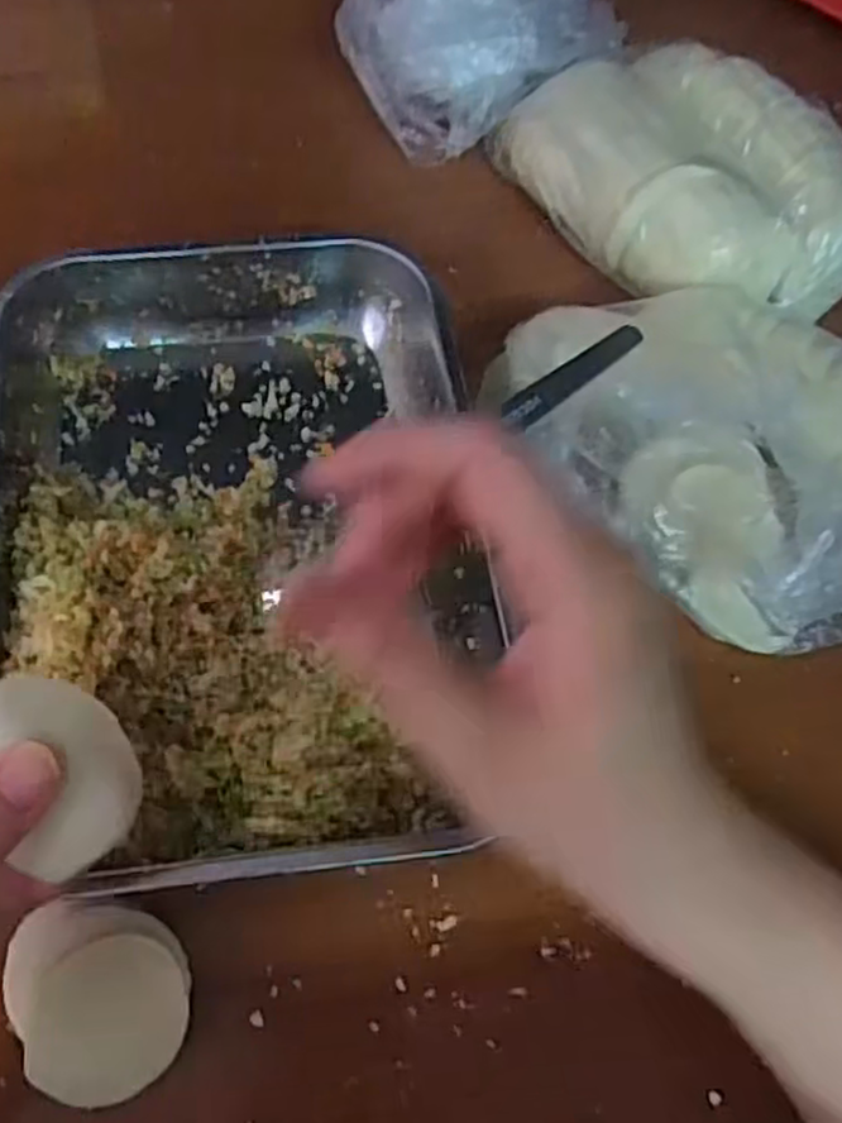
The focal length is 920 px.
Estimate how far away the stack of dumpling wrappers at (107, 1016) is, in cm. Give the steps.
Endpoints: (91, 901), (91, 1109)
Real span ~ 6.4 cm
Span in pixels = 1109 - 901 = 208 px
Distance from the camera = focal length * real span / span in pixels = 920 * 6.4 / 208 = 28.3 cm
